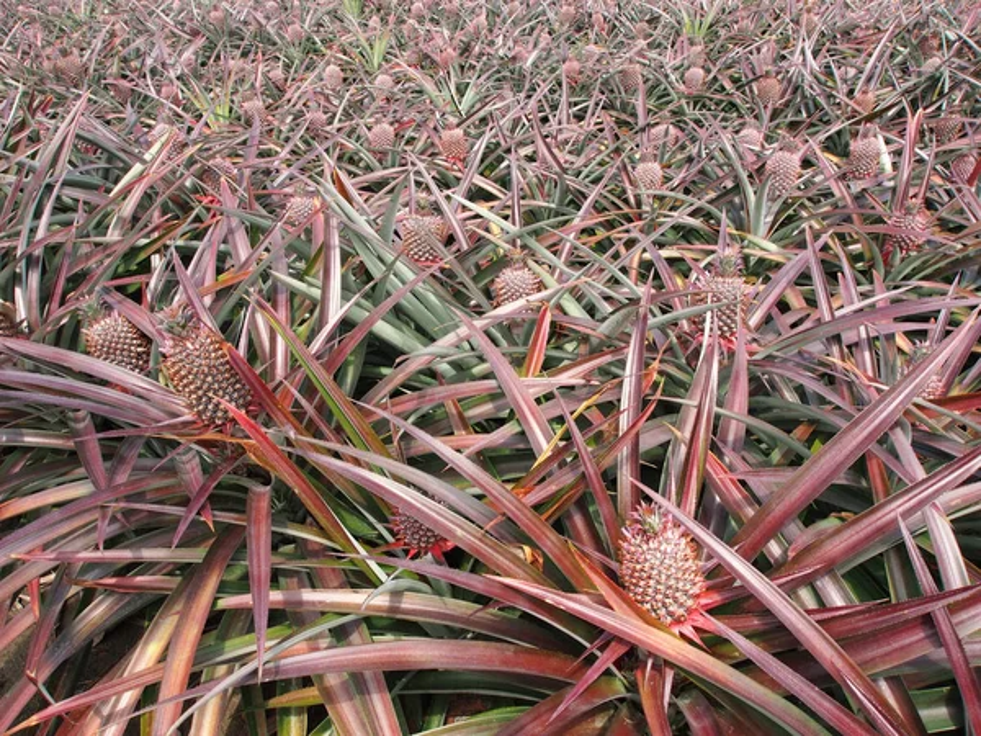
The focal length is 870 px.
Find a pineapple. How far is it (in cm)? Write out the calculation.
Position in the image: (661, 566)
Opposite edges: (640, 509), (682, 625)
Size in the image = √((682 - 640)² + (625 - 509)²) = 123 px
Physical size ≈ 12.0 cm
Distance from the camera = focal length × physical size / size in the image = 870 × 12.0 / 123 = 84.9 cm
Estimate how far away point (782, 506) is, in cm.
89.4
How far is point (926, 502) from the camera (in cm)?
85.3
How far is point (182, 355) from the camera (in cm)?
97.7
